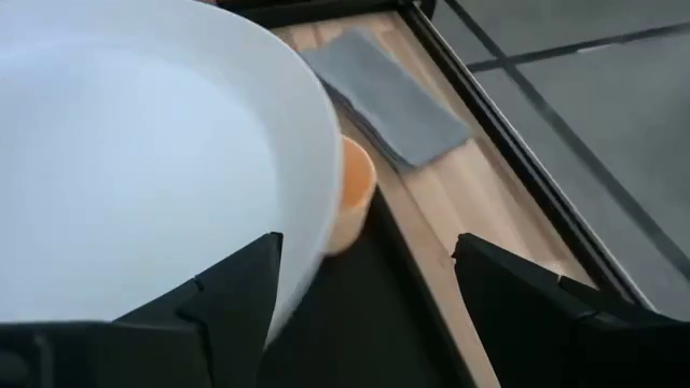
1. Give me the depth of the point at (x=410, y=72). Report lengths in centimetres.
50.2
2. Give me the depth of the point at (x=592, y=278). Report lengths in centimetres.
35.2
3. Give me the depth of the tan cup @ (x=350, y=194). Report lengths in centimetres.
30.1
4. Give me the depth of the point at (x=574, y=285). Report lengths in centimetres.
7.3
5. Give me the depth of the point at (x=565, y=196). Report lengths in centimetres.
39.0
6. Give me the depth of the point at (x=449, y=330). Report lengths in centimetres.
29.8
